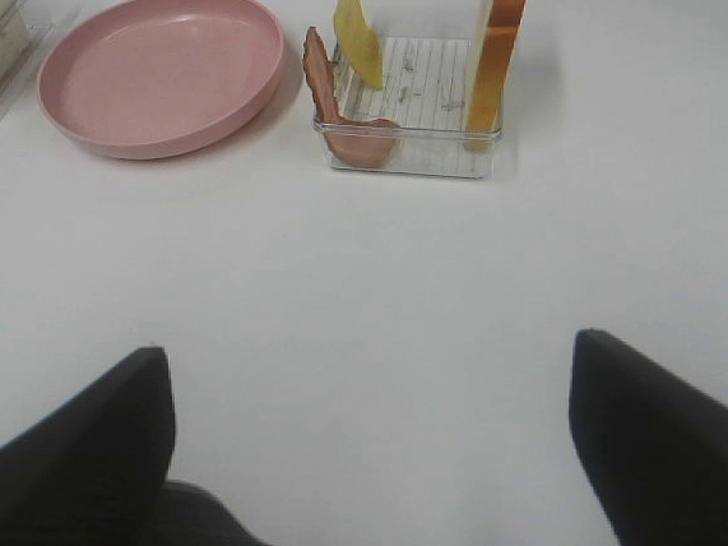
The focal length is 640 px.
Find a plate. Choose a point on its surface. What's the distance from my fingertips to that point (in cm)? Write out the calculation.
Where the fingertips would meet: pixel (363, 381), depth ≈ 12.0 cm
Plate: pixel (158, 68), depth ≈ 56.9 cm
Forward = object depth - fingertip depth = 56.9 - 12.0 = 44.9 cm
Right of the fingertips ≈ -18.1 cm
Down from the fingertips ≈ -16.2 cm
Straight-line distance = sqrt(forward^2 + right^2 + down^2) = sqrt(44.9^2 + (-18.1)^2 + (-16.2)^2) = 51.0 cm
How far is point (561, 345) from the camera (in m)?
0.38
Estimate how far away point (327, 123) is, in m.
0.45
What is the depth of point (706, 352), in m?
0.38
